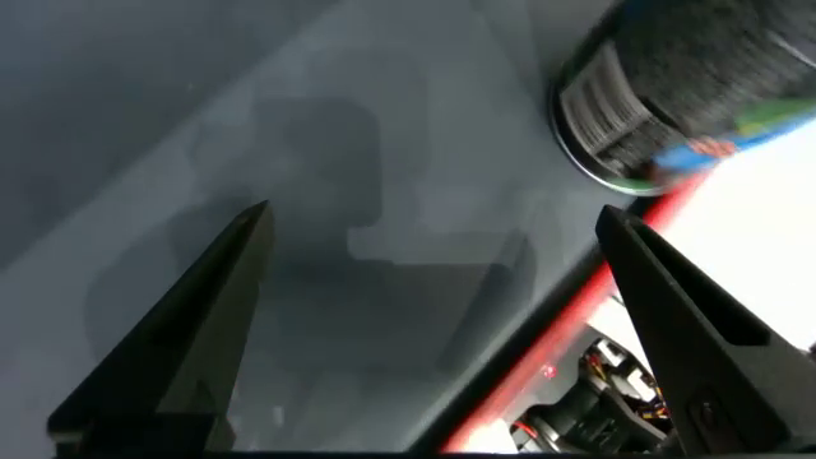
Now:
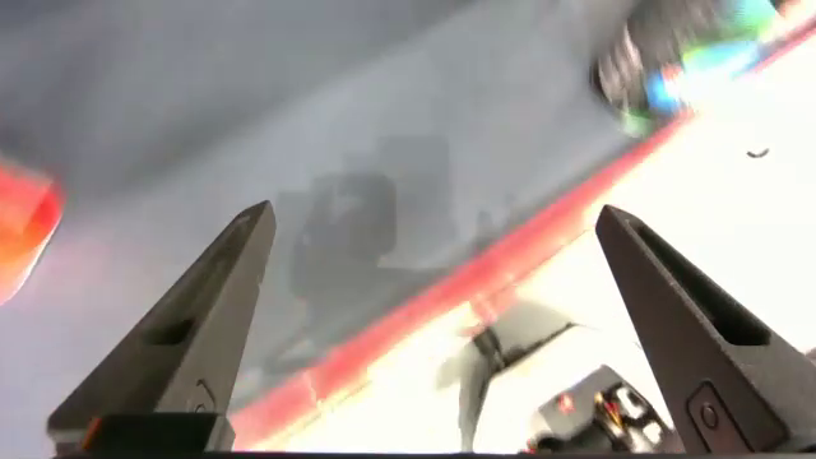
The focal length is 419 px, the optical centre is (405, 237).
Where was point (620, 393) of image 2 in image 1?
[600, 345]
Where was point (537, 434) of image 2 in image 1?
[526, 409]
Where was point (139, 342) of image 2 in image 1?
on the gripper
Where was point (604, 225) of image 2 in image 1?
on the gripper
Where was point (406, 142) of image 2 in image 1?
[290, 263]
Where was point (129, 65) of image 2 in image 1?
out of view
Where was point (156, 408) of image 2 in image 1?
on the gripper
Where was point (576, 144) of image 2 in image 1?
[574, 215]
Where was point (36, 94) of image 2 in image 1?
out of view
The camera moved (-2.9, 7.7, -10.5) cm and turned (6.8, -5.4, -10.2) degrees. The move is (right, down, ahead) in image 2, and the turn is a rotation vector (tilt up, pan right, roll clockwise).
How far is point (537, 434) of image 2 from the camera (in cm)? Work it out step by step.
Match in image 1: (526, 409)
Lens distortion: small
With the camera's turn undone = (526, 409) rotated by (-6.8, 5.4, 10.2) degrees = (539, 501)
Parallax in y = 501 − 434 = 67 px
Pixels from centre = 501 − 237 = 264 px
Depth = (focal length × move down − pixels from centre × move ahead) / parallax = (419 × 7.7 − 264 × (-10.5)) / 67 = (3226.3 − (-2772)) / 67 = 5998.3 / 67 = 89.5 cm
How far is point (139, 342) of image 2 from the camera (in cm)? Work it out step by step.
Match in image 1: it moves with the camera, so can't triangulate
Depth ≈ 7.5 cm
